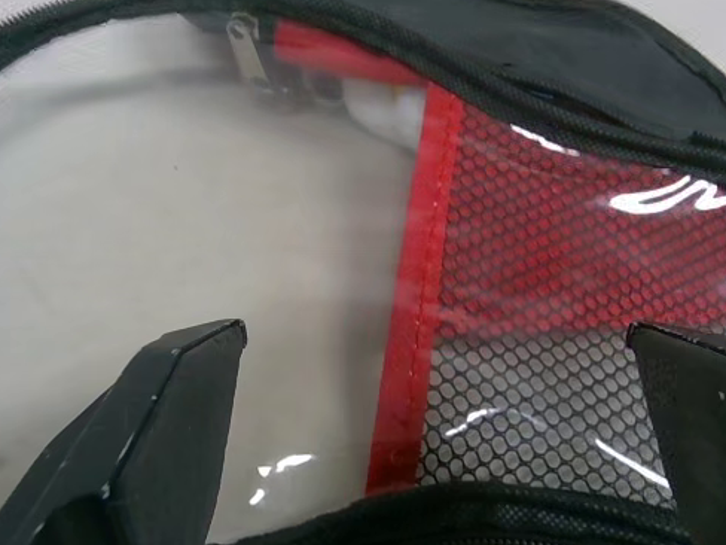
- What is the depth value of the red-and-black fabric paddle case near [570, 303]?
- 15.7 centimeters.
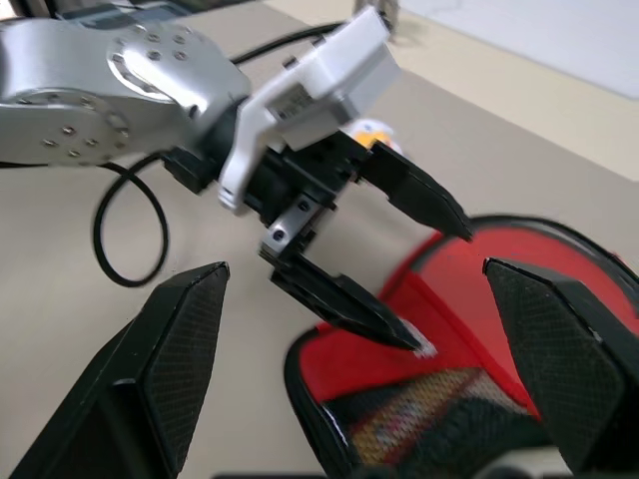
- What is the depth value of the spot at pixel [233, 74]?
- 20.4 centimeters.
